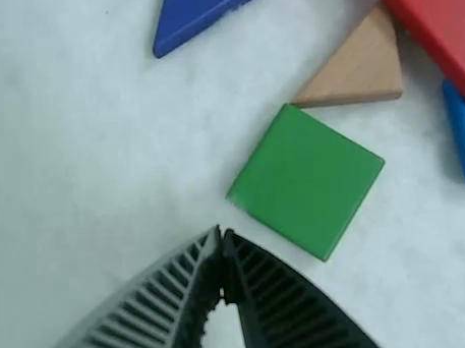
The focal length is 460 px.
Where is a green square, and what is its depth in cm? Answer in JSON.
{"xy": [305, 180], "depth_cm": 12.8}
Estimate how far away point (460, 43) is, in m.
0.123
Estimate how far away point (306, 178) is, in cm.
12.8
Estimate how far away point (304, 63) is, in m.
0.139
